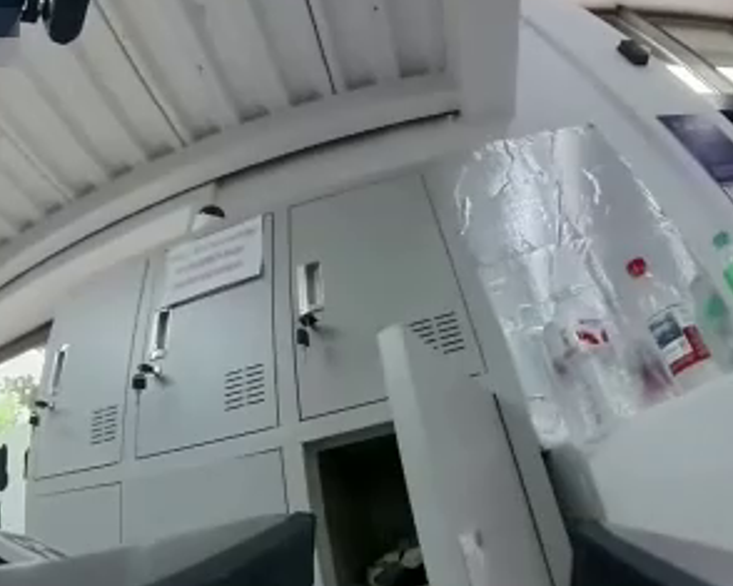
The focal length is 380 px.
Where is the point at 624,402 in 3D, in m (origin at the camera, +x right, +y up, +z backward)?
(0.329, -0.138, -0.397)

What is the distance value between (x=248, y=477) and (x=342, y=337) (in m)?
0.233

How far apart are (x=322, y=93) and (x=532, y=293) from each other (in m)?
1.465

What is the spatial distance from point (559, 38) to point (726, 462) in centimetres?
238.8

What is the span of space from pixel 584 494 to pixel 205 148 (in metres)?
1.849

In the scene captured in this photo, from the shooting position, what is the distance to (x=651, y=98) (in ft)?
4.416

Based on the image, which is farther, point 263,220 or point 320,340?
point 263,220

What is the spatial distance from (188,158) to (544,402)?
1758mm

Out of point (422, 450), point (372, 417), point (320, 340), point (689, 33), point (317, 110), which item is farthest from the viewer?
point (689, 33)

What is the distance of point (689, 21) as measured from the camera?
8.342 ft

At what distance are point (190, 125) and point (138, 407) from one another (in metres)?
1.478

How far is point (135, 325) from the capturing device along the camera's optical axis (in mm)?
684

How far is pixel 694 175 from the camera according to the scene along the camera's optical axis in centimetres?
104.8

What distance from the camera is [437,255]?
586 millimetres

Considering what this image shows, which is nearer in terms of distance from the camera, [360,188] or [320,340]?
[320,340]

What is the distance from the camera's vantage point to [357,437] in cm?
47.7

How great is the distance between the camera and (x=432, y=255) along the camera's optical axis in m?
0.588

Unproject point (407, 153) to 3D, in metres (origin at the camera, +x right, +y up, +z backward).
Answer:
(0.150, 0.556, -1.463)

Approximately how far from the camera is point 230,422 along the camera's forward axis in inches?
20.54

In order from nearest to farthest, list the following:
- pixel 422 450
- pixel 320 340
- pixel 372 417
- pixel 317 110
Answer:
pixel 422 450, pixel 372 417, pixel 320 340, pixel 317 110

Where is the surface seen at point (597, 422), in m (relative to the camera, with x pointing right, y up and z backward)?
(0.283, -0.160, -0.392)

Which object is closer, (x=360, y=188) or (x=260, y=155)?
(x=360, y=188)

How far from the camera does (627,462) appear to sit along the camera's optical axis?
0.311 m
